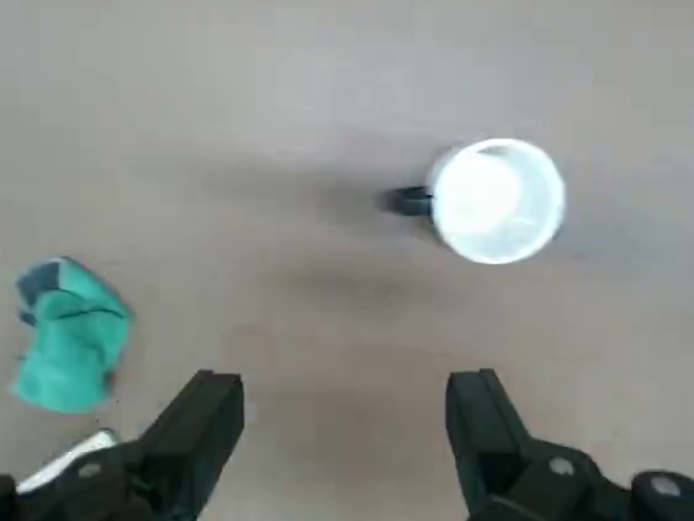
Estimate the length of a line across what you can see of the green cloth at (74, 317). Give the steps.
Actual size ≈ 13.5 cm
Edge pixels: (68, 412), (78, 264)
Size in pixels = √((78 − 68)² + (412 − 264)²) = 148 px
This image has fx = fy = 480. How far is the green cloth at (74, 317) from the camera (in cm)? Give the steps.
Depth = focal length × actual size ÷ size in pixels = 480 × 13.5 ÷ 148 = 43.8 cm
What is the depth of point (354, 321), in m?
0.458
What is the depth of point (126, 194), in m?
0.425
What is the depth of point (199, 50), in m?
0.404
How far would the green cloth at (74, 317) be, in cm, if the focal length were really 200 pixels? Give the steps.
Depth = focal length × actual size ÷ size in pixels = 200 × 13.5 ÷ 148 = 18.2 cm
